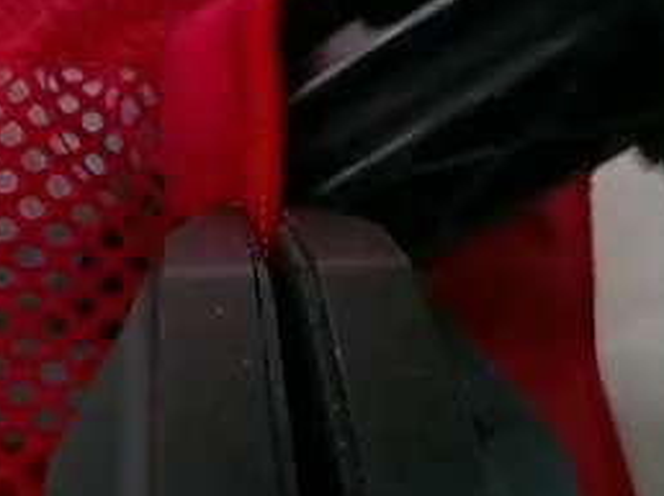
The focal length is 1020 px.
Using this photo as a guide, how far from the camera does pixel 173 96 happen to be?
0.123m

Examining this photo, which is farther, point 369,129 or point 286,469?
point 369,129

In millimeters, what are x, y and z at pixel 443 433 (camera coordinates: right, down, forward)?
(7, 11, 65)

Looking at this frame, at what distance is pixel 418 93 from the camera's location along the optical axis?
0.110 m

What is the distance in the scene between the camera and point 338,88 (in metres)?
0.111

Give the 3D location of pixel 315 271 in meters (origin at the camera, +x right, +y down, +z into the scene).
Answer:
(-0.001, 0.002, 0.077)

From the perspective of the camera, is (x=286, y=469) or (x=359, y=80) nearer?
(x=286, y=469)

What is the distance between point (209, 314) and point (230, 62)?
0.051 meters

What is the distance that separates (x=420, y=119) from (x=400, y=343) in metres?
0.045

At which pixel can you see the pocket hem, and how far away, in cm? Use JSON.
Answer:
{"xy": [220, 96], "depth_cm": 11.5}

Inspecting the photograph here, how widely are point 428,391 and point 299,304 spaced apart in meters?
0.013

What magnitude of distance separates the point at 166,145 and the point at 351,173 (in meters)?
0.025

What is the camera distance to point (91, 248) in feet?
0.393

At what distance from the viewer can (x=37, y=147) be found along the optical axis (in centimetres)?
12.5

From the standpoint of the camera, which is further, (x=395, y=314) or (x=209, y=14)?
(x=209, y=14)

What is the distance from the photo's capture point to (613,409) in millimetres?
148

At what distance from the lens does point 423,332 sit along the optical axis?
71 millimetres

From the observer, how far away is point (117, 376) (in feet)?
0.228
